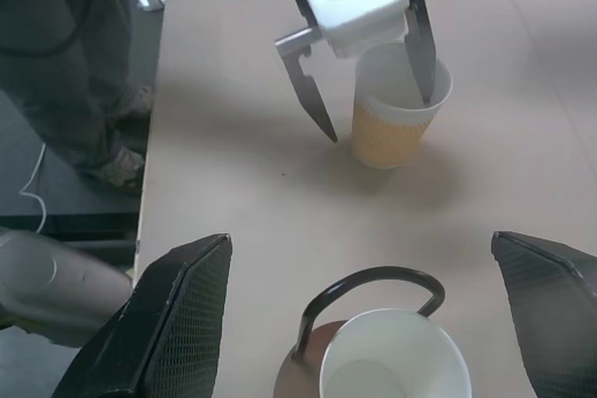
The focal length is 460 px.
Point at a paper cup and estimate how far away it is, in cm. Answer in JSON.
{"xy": [392, 116], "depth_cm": 32.0}
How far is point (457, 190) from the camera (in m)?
0.38
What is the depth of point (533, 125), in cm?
42.8
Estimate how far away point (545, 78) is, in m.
0.46
